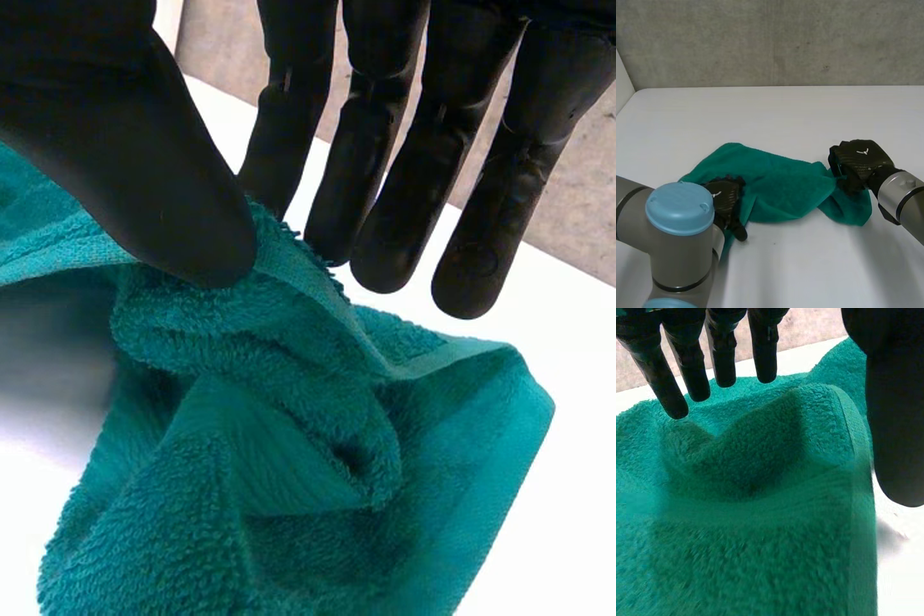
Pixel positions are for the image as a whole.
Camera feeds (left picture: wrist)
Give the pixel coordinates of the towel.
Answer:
(286, 437)

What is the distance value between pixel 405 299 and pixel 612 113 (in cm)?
37.8

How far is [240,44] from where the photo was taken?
0.83 meters

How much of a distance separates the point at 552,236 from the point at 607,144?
0.389 ft

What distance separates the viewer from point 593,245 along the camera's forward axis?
0.60 metres

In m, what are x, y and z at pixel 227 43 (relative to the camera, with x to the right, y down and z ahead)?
(-0.136, -0.448, 0.846)

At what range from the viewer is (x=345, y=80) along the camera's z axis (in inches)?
28.88

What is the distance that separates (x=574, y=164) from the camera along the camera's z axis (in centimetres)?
59.0

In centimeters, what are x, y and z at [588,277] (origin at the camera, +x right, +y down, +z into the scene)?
(32.5, -3.5, 58.2)

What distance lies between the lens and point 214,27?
33.66 inches

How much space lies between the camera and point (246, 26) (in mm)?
815

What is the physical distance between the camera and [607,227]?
0.58 m

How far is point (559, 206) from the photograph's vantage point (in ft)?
2.00
